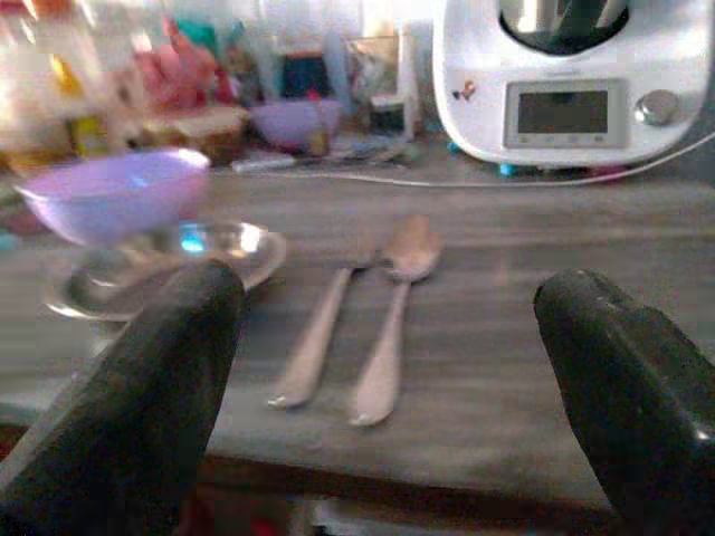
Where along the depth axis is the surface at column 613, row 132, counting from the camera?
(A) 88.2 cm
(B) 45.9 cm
B
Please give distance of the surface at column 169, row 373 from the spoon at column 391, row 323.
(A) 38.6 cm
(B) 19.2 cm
B
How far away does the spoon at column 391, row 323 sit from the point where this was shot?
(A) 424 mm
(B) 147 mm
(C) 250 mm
C
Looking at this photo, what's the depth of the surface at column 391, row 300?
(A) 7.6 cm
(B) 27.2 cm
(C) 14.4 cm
B
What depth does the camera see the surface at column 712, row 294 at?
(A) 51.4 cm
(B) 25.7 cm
B
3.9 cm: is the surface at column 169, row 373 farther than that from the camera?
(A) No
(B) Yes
B
